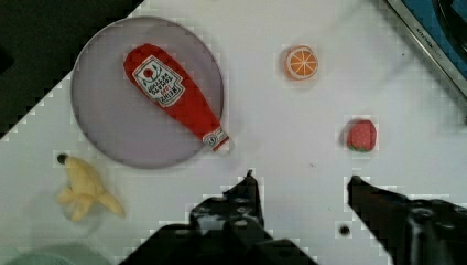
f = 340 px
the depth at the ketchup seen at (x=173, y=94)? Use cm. 50.4 cm
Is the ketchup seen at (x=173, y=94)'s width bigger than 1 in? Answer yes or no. yes
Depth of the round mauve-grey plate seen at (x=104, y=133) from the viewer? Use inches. 21.4 in
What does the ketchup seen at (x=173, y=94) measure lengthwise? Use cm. 20.5 cm
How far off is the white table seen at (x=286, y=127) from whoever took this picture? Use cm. 55.6 cm
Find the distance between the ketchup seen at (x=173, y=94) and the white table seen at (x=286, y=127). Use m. 0.190 m
